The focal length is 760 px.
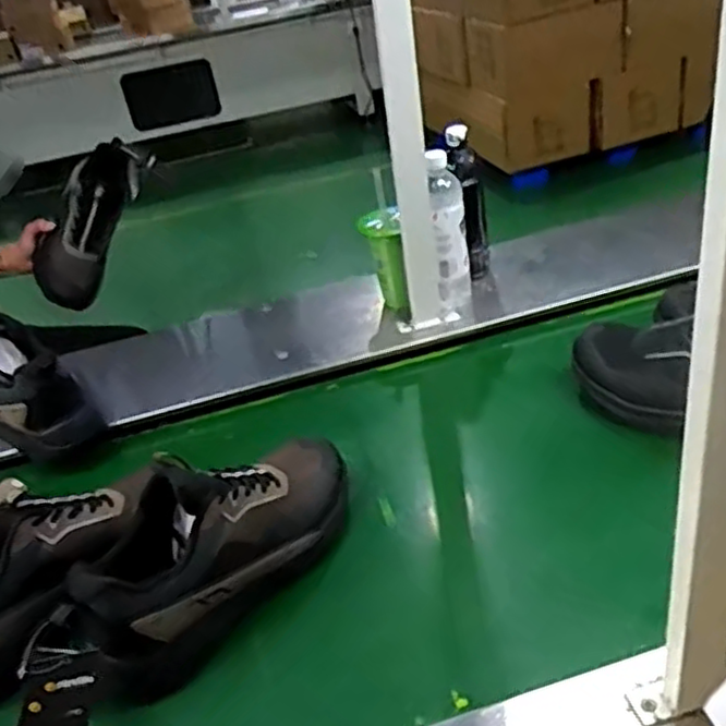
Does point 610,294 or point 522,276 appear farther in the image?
point 522,276

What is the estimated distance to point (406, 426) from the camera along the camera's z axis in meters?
0.938

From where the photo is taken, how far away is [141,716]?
645 millimetres

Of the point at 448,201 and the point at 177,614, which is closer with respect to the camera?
the point at 177,614

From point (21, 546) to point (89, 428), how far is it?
0.285m

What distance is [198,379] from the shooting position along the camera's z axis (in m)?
1.306

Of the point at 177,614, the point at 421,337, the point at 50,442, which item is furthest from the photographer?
the point at 421,337

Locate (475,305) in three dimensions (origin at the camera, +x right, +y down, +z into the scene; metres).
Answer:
(0.166, -0.081, 1.118)

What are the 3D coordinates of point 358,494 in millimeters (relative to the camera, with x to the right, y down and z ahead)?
(-4, 144, 823)

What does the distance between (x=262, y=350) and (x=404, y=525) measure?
0.600 meters

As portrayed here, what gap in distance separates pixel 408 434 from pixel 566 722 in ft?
1.404

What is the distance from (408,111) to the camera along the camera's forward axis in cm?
94.1

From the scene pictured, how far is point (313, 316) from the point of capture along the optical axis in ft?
4.132

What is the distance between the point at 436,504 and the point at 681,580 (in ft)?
1.265

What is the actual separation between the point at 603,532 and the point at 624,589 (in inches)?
2.62

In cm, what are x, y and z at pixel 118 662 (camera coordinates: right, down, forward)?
(-20.4, 25.2, 63.3)

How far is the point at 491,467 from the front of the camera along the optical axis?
88.0 centimetres

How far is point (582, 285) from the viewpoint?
3.622 ft

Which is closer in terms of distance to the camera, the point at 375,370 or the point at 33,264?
the point at 375,370

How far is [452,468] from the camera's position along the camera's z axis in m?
0.880

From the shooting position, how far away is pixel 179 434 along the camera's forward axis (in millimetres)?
1033

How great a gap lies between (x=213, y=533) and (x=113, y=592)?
9.8 cm

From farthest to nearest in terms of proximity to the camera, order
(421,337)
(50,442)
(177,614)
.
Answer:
(421,337) > (50,442) > (177,614)
